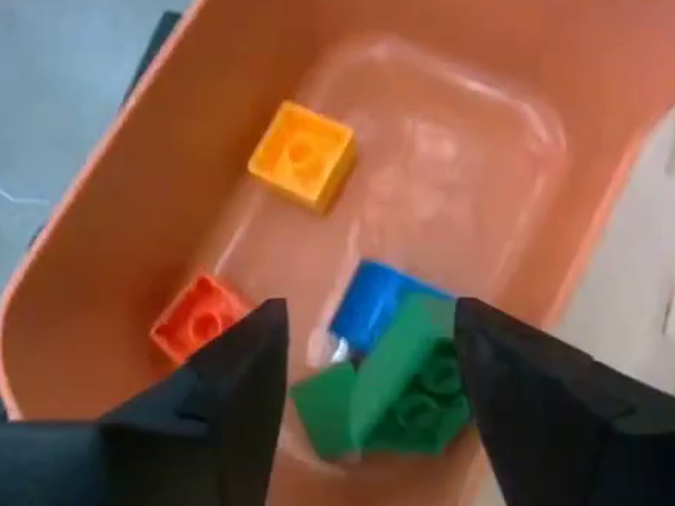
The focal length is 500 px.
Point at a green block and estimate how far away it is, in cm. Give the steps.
Pixel: (322, 394)
Endpoints: (319, 374), (350, 451)
Size in the image = √((350 − 319)² + (451 − 374)²) = 83 px
True size ≈ 2.9 cm
Distance = focal length × true size / size in the image = 500 × 2.9 / 83 = 17.5 cm
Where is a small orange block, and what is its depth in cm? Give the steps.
Pixel: (305, 154)
Endpoints: (283, 193), (326, 117)
Size in the image = √((326 − 283)² + (193 − 117)²) = 87 px
True size ≈ 3.5 cm
Distance = focal length × true size / size in the image = 500 × 3.5 / 87 = 20.1 cm
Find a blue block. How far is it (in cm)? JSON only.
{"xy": [379, 288], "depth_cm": 18.6}
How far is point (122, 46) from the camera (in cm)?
123.7
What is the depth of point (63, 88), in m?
1.234
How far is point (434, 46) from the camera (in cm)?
21.4
